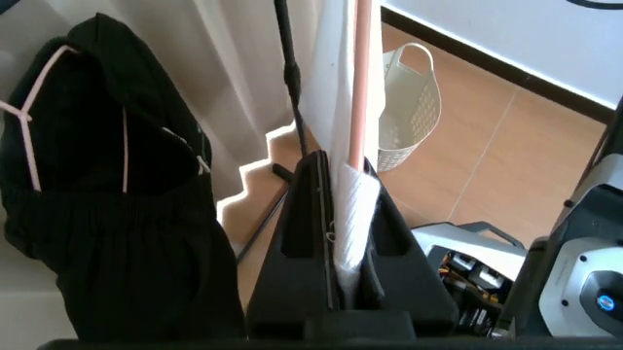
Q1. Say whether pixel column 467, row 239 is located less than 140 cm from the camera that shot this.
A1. Yes

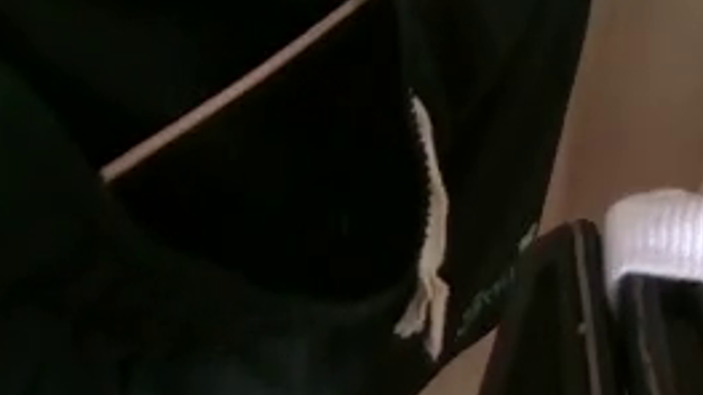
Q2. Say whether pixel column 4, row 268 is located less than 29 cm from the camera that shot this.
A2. Yes

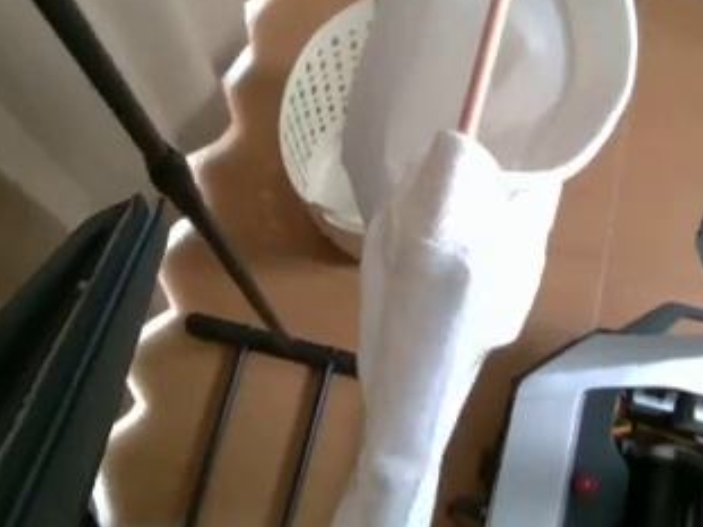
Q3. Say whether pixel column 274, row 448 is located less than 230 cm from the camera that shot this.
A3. Yes

